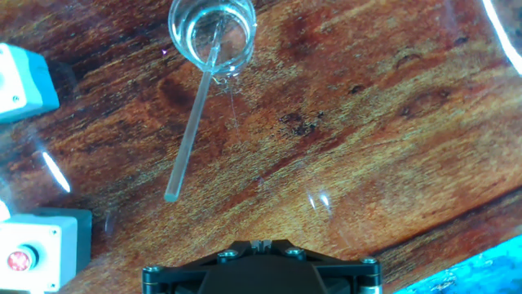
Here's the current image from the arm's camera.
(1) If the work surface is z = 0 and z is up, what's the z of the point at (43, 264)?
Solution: 0.089 metres
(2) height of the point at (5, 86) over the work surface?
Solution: 0.075 metres
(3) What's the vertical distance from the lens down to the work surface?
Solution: 0.485 metres
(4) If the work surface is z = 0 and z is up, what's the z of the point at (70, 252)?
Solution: 0.064 metres
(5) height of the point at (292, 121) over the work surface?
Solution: 0.000 metres
